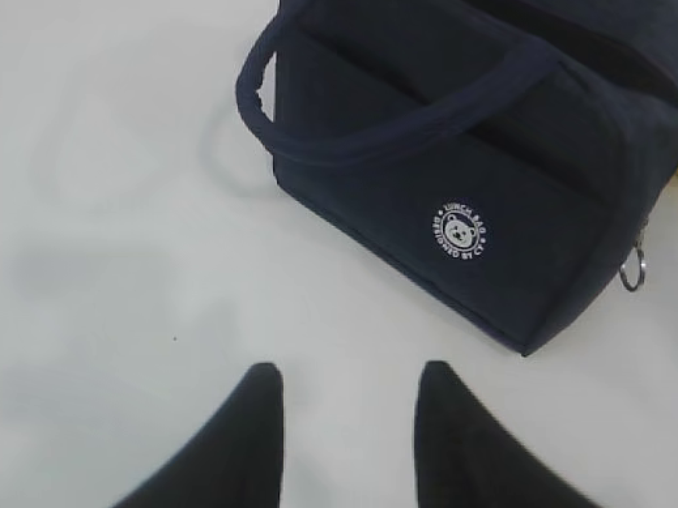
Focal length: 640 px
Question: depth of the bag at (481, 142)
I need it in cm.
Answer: ~33.1 centimeters

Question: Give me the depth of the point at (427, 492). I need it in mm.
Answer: ~106 millimeters

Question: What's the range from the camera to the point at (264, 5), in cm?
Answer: ~62.2 centimeters

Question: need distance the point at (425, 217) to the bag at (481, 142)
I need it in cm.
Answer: ~7.8 centimeters

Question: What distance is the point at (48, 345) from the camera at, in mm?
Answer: ~415 millimeters

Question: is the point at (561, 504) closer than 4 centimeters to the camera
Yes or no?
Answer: No

